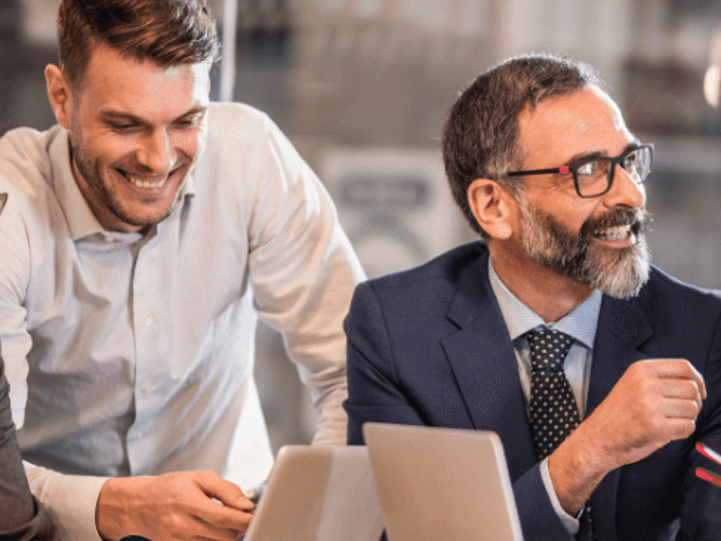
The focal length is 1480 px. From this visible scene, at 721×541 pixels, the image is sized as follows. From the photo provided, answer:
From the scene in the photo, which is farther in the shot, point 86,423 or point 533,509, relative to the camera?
point 86,423

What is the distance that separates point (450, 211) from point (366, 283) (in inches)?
131

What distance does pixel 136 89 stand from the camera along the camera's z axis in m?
2.52

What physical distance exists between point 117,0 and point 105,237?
0.42m

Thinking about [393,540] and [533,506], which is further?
[533,506]

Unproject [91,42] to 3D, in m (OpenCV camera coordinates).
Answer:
(-0.45, -0.39, 2.56)

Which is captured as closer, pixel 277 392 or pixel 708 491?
pixel 708 491

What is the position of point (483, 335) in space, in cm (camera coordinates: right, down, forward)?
(19, 10, 224)

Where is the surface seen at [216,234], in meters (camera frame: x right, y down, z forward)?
(-0.26, -0.07, 2.77)

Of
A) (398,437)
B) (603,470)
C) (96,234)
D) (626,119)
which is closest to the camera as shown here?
(398,437)

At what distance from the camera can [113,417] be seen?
275 centimetres

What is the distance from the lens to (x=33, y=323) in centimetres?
265

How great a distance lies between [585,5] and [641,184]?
3.58m

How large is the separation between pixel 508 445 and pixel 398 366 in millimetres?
207

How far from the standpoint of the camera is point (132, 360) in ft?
8.91

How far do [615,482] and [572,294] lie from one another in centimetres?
33

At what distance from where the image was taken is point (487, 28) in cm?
584

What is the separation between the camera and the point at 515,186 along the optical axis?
91.5 inches

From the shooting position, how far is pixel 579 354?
226 cm

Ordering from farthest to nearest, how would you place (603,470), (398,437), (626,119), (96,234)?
(626,119) → (96,234) → (603,470) → (398,437)

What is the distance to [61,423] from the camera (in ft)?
8.97

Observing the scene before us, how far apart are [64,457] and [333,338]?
0.53 m

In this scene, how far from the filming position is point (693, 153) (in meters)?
5.42
